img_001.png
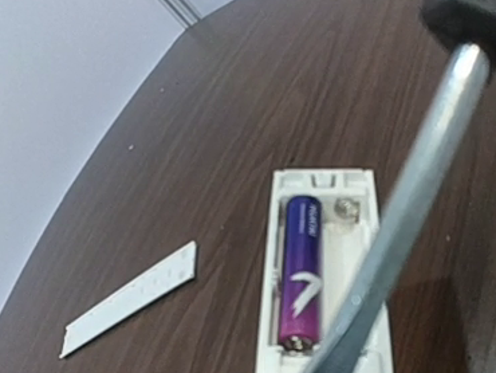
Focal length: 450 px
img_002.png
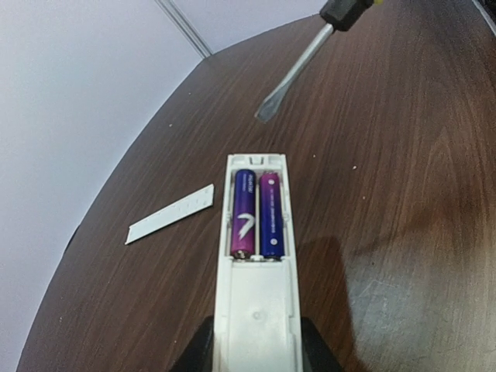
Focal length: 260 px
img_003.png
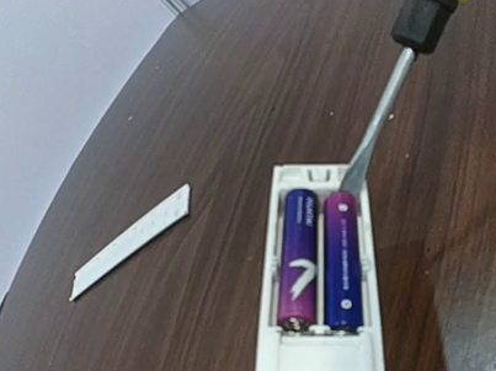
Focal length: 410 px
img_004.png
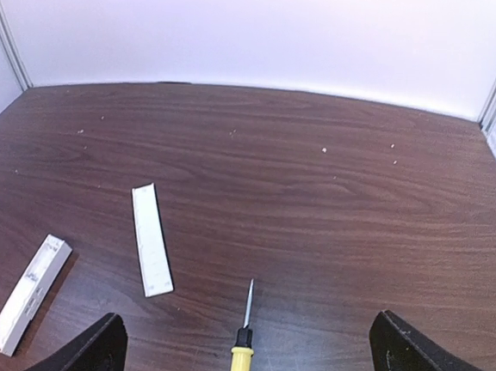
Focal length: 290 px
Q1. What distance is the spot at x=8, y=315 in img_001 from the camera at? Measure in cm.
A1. around 49 cm

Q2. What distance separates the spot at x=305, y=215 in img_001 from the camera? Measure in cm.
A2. around 12 cm

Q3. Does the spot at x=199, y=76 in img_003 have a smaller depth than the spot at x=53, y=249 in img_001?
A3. yes

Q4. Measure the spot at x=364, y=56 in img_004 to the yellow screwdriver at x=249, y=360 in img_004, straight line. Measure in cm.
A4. around 49 cm

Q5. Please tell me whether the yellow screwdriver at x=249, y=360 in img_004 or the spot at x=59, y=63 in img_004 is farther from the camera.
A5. the spot at x=59, y=63 in img_004

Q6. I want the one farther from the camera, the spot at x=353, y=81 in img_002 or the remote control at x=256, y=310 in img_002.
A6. the spot at x=353, y=81 in img_002

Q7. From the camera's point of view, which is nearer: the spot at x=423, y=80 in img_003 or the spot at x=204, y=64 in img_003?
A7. the spot at x=423, y=80 in img_003

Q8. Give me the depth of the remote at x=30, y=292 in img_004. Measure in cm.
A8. around 24 cm

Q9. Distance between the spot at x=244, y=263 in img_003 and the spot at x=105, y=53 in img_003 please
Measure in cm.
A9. around 62 cm

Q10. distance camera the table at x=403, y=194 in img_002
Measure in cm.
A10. around 16 cm

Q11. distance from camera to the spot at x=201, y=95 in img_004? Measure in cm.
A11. around 51 cm

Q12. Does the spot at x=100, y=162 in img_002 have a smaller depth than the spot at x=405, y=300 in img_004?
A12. no

